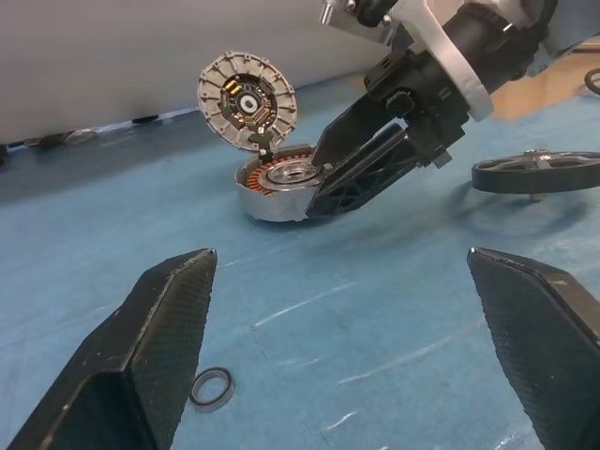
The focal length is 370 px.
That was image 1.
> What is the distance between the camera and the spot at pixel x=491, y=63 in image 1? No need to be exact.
197 millimeters
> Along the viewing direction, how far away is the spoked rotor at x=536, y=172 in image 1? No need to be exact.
224 millimeters
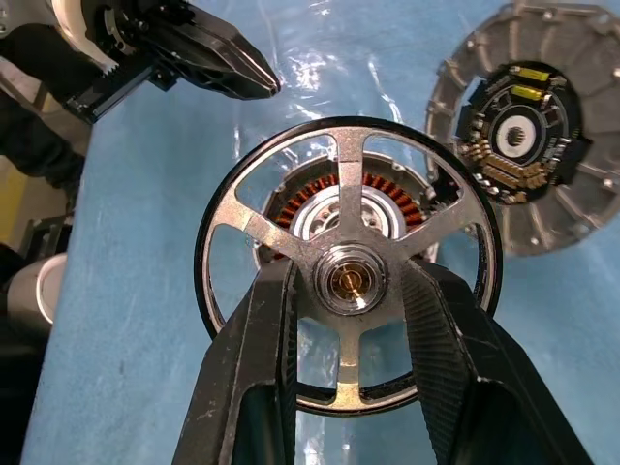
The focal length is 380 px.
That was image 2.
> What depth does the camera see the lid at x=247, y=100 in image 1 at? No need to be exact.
320 millimeters
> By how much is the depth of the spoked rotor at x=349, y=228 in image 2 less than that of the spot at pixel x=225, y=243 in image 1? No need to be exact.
172 millimeters
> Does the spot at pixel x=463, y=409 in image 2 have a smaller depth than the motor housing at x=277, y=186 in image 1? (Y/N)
Y
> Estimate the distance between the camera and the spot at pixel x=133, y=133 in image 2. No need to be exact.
298 millimeters
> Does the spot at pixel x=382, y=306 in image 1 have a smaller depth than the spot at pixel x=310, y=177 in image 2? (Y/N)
N
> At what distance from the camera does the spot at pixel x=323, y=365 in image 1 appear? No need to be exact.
166 millimeters
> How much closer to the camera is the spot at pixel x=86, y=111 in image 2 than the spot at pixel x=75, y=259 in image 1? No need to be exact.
105 millimeters
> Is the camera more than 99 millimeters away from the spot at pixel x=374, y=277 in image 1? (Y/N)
Y
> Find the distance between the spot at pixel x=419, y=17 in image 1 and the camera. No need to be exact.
182 millimeters
